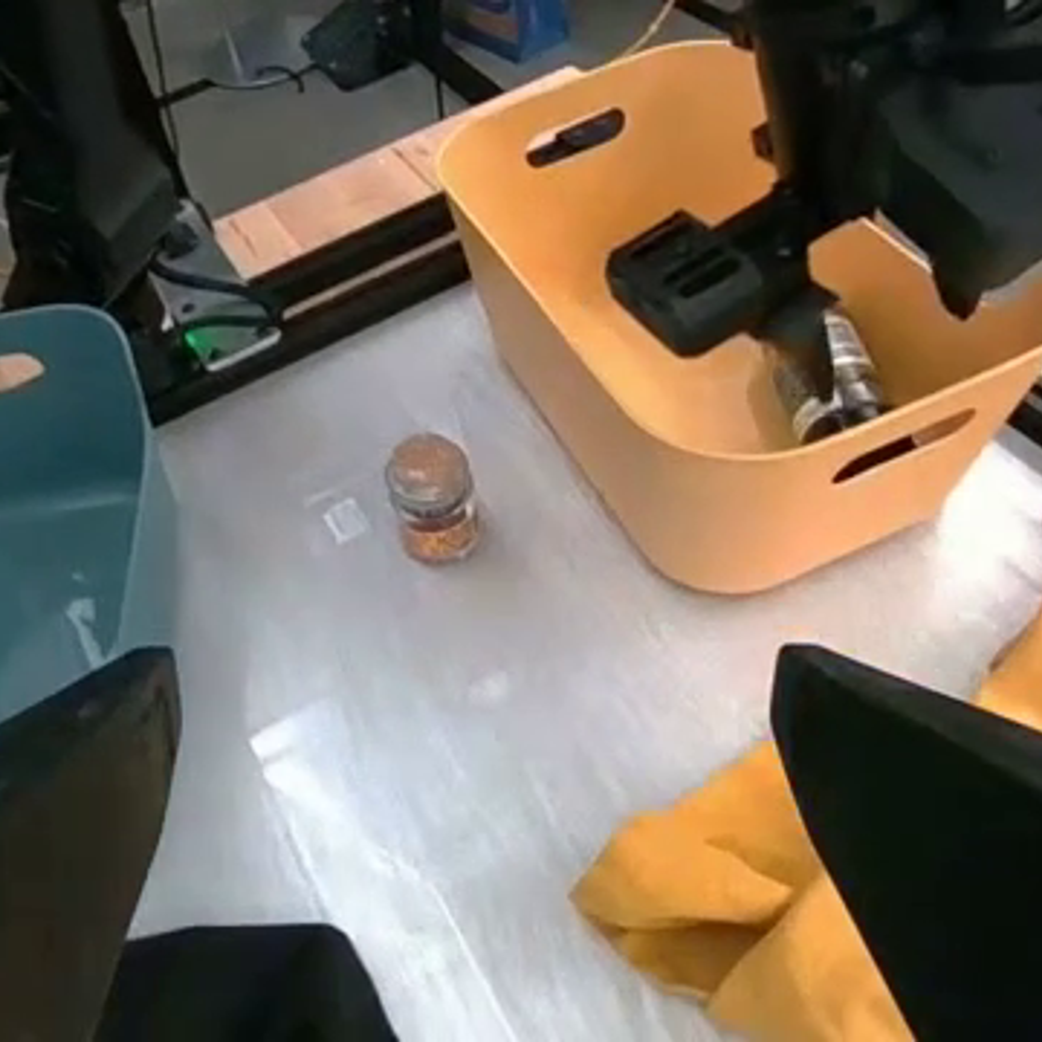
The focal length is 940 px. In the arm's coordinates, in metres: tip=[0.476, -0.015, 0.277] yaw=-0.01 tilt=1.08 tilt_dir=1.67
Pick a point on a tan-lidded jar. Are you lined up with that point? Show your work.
Tan-lidded jar: pixel (426, 467)
Where the gripper would land if lowered vertically: below the image
Offset right in the image ≈ -0.041 m
Offset up in the image ≈ 0.244 m
Image right, in the arm's axes = (cos(yaw), sin(yaw)) = (cos(-0.01), sin(-0.01)) = (1.000, -0.010)
Image up, in the arm's axes = (-sin(yaw), cos(yaw)) = (0.010, 1.000)
Move = offset right × image right + offset up × image up = -0.041 × (1.000, -0.010) + 0.244 × (0.010, 1.000) = (-0.039, 0.244) m
Target = tip + move = (0.476, -0.015) + (-0.039, 0.244) = (0.437, 0.229) m
Distance to move = √((-0.039)² + 0.244²) = 0.247 m
Lined up (within 0.02 m)? 0.247 ≥ 0.02, so no
